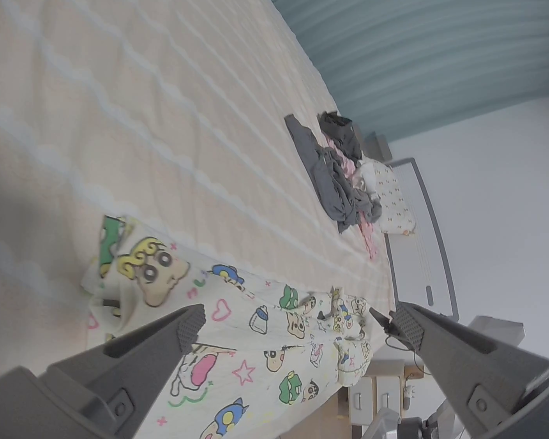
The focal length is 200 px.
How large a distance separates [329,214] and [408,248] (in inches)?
49.70

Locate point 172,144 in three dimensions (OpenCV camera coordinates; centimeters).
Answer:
(-10.8, -7.7, 19.4)

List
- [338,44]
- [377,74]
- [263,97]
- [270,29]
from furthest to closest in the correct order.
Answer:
1. [377,74]
2. [338,44]
3. [270,29]
4. [263,97]

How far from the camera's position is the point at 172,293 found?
0.393 ft

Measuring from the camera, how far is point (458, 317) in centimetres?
97.1

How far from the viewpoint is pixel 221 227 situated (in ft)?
0.753

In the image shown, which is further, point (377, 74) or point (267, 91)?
point (377, 74)

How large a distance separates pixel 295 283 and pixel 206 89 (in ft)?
1.072

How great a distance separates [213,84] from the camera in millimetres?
267

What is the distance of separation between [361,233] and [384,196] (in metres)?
0.788

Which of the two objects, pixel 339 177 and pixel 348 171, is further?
pixel 348 171

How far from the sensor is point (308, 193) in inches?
17.96

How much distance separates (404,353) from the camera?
46.21 inches

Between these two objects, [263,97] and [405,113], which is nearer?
[263,97]

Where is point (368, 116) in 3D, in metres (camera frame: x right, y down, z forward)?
(0.844, -0.950, 1.591)

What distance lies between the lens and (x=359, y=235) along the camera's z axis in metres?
0.741

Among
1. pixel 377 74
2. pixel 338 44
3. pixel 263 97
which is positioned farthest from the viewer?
pixel 377 74

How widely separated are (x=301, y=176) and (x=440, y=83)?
1.764 meters

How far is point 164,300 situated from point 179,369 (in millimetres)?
66

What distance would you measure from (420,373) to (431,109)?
217.5cm

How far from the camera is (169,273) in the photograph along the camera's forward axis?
0.119m

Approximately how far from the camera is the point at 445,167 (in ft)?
4.482

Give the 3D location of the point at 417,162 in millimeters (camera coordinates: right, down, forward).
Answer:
(1335, -527, 1562)
